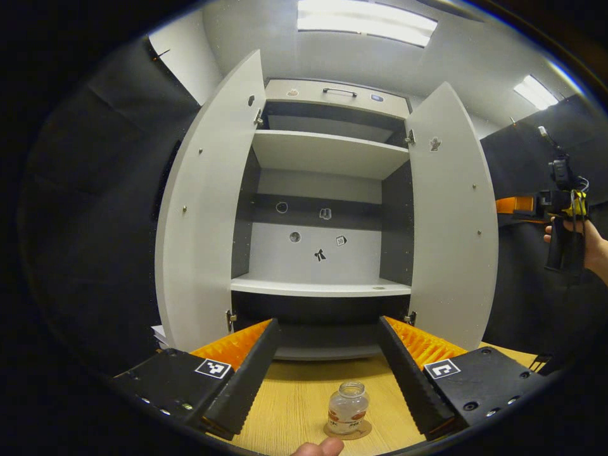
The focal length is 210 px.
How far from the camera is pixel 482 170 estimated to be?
23.6 centimetres

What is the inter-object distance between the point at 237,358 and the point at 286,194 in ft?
2.181

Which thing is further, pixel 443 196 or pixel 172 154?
pixel 172 154

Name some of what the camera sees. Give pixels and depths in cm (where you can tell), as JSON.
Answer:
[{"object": "cabinet", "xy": [331, 95], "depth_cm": 51.9}, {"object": "counter", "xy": [293, 399]}, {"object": "coaster", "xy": [348, 432]}]

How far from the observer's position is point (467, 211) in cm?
28.4

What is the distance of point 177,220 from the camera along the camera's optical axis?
199 mm

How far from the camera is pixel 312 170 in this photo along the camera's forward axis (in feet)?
2.315

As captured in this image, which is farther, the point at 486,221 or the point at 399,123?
the point at 399,123

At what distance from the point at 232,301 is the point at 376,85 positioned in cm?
284.4

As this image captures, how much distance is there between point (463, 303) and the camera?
0.261m

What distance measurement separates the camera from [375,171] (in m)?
0.659

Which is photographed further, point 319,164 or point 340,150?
point 319,164

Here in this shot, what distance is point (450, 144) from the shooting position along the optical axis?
319 mm

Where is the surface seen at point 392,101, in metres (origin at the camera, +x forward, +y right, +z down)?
(0.526, 0.279, -0.504)

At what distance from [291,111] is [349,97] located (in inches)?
7.71

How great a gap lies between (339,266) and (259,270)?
0.926ft

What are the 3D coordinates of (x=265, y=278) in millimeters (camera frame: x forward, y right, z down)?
(687, -140, 199)

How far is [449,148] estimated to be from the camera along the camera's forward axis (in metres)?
0.324
